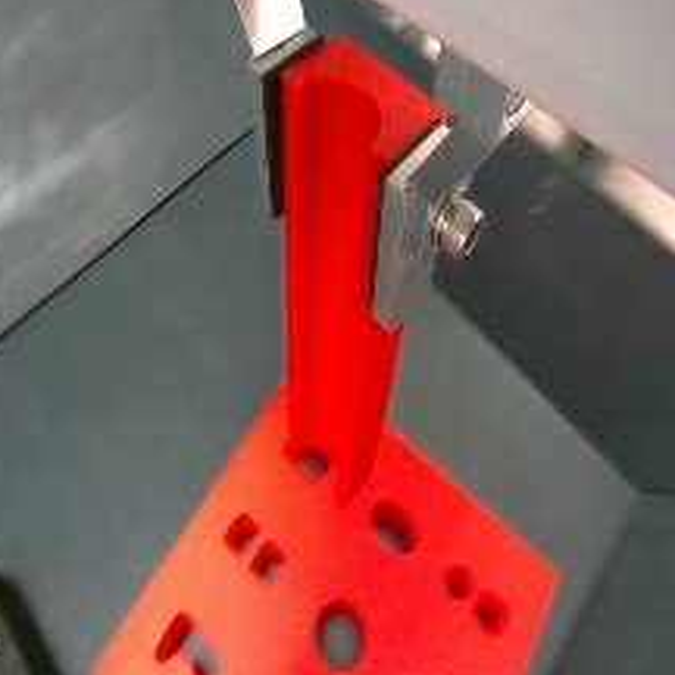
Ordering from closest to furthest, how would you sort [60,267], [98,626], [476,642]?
[476,642]
[98,626]
[60,267]

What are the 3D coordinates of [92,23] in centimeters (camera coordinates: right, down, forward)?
(-25.1, -24.1, 48.4)

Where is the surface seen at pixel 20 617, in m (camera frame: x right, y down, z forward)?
(-0.232, 0.153, 0.345)

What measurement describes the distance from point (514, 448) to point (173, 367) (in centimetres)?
31.8

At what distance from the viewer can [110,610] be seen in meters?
0.373

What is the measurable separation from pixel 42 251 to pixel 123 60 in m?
0.172

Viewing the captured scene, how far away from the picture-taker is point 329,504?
363 millimetres

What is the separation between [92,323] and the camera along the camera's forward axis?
47.1 centimetres

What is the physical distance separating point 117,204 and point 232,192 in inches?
4.84

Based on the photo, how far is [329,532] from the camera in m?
0.356

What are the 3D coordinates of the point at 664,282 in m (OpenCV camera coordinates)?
(0.234, -0.030, 0.356)

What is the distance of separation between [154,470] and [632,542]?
403 millimetres

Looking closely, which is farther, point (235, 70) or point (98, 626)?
point (235, 70)

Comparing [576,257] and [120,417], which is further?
[120,417]

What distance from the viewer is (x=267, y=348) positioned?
0.469 meters

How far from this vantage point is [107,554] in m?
0.389

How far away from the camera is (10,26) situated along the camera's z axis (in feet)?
1.473

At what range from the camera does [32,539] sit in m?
0.390

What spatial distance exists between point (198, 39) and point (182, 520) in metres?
0.394

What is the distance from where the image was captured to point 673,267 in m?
0.349

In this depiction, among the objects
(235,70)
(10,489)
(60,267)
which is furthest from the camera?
(235,70)

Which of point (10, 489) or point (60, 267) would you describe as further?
point (60, 267)

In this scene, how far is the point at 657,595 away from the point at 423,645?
0.183m
